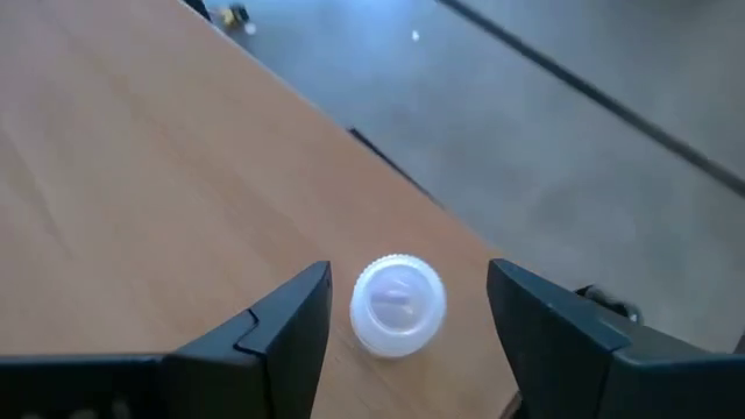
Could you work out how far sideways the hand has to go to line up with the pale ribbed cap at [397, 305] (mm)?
left: 5
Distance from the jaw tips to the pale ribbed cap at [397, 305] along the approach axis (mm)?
15
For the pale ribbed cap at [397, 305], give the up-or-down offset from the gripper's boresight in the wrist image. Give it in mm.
down: 21
